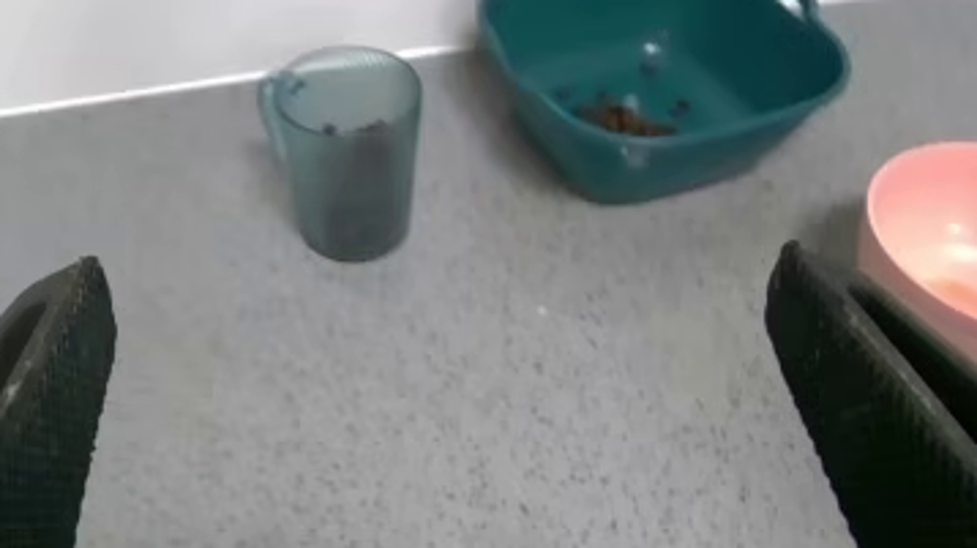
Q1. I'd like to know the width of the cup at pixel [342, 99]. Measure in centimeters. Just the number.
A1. 8

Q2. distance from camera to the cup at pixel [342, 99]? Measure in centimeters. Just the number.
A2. 55

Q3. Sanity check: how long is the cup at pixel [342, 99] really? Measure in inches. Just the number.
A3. 5

